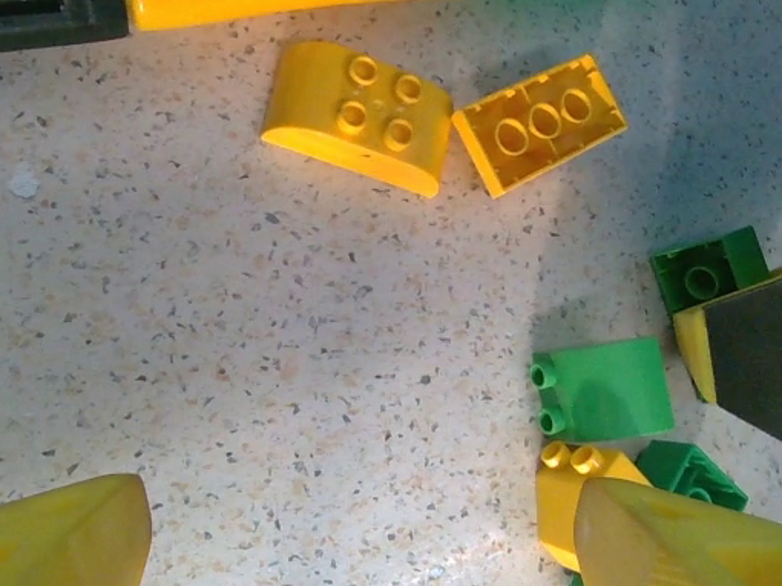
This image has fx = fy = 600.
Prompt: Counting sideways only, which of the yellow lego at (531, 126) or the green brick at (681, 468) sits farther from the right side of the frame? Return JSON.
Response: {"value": "the yellow lego"}

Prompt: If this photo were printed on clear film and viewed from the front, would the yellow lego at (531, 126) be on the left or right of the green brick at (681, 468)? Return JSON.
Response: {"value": "left"}

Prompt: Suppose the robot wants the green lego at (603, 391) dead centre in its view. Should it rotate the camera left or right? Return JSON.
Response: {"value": "right"}

